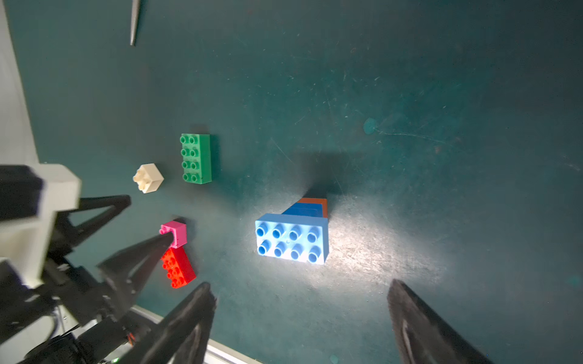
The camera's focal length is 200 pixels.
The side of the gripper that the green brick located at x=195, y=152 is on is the left.
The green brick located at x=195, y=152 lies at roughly 28.0 cm from the camera.
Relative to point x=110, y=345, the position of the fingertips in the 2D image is higher.
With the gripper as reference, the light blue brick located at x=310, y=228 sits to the right.
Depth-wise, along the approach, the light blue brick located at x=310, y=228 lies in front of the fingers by 7.2 cm.
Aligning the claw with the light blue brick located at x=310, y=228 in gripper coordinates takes 1.1 cm right and 2.2 cm down.
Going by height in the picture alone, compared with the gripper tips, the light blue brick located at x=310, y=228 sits higher.
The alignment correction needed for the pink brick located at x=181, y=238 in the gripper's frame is 19.1 cm left and 14.3 cm down.
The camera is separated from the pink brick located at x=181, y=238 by 33.5 cm.
